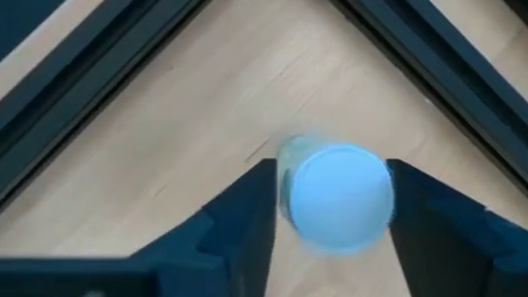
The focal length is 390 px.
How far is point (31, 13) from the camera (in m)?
0.462
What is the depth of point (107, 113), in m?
0.142
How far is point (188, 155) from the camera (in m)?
0.146
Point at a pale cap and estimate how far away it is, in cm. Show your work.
Location: (337, 197)
Opposite edges: (341, 144), (341, 253)
Apparent span = 253 - 144 = 109 px
Real span: about 2.5 cm
Distance = focal length * real span / apparent span = 390 * 2.5 / 109 = 8.9 cm
